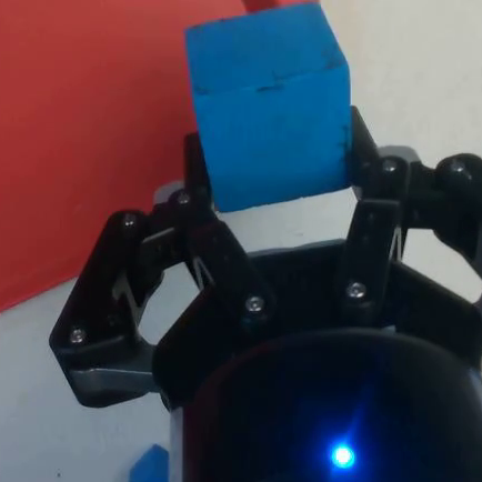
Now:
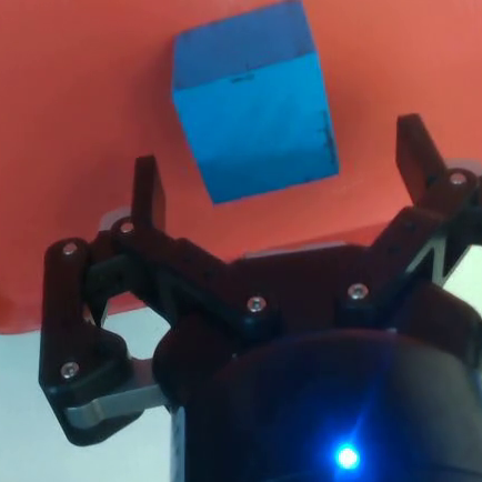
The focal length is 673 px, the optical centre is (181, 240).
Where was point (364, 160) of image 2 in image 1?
[84, 177]
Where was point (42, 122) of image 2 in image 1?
out of view
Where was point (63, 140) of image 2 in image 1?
out of view
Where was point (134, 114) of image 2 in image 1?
out of view
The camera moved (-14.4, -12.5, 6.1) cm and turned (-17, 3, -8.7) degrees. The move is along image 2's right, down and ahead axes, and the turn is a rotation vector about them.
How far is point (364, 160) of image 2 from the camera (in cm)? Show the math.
In image 1: (84, 177)
Lens distortion: small
Corrected for the turn = (84, 177) rotated by (17, -3, 8.7) degrees = (66, -56)
Parallax in x = 66 - 364 = -298 px
Pixels from centre = 66 - 181 = -115 px
Depth = (focal length * move right - pixels from centre * move ahead) / parallax = (673 * (-14.4) - (-115) * 6.1) / (-298) = (-9691.2 - (-701.5)) / (-298) = -8989.7 / (-298) = 30.2 cm
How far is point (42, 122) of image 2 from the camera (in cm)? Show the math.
In image 1: out of view, so can't triangulate
Depth ~ 29.7 cm
